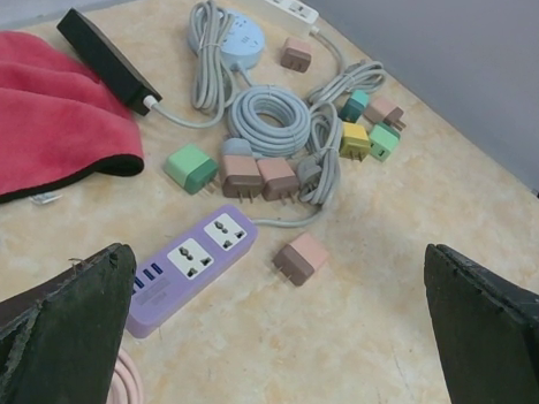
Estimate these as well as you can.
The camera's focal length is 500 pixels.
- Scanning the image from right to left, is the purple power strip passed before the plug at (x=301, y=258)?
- no
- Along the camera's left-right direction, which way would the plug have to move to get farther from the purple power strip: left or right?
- right
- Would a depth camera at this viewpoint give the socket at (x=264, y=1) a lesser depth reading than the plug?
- no
